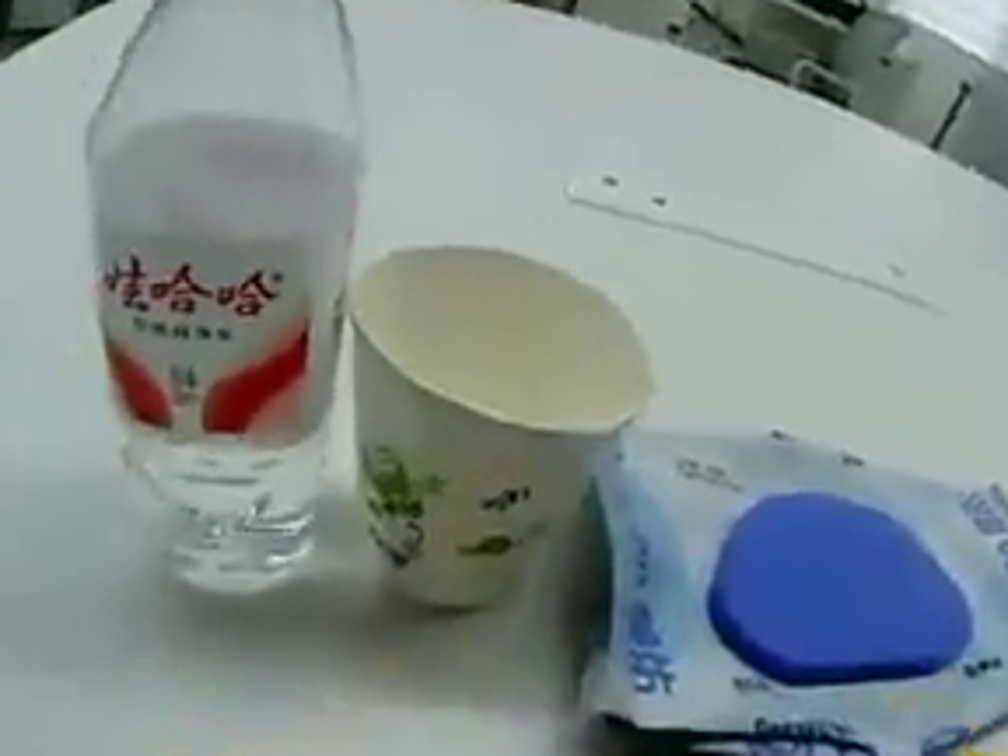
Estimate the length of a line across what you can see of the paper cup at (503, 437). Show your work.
Physical size ≈ 9.2 cm
Edge pixels: (497, 254), (509, 593)
Size in pixels = √((509 - 497)² + (593 - 254)²) = 339 px
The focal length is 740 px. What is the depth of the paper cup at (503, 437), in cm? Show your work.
Depth = focal length × physical size / size in pixels = 740 × 9.2 / 339 = 20.1 cm
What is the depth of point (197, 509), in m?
0.155
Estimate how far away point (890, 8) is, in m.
3.937
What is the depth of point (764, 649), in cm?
21.7
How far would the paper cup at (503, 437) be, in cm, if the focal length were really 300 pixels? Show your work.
Depth = focal length × physical size / size in pixels = 300 × 9.2 / 339 = 8.1 cm
